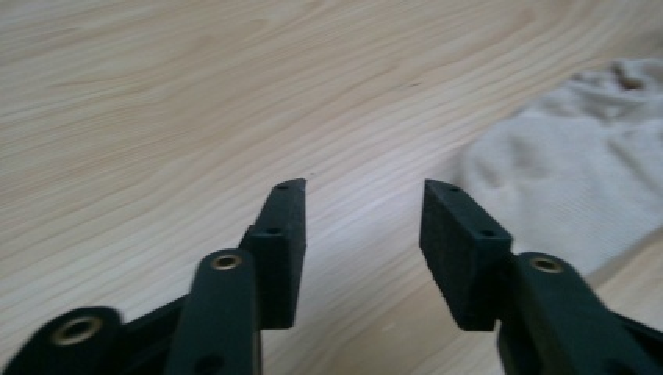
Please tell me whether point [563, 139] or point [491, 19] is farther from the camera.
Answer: Point [491, 19].
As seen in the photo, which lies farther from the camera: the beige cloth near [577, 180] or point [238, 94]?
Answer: Point [238, 94].
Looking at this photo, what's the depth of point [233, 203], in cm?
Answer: 16.5 centimetres.
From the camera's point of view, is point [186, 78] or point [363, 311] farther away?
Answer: Point [186, 78].
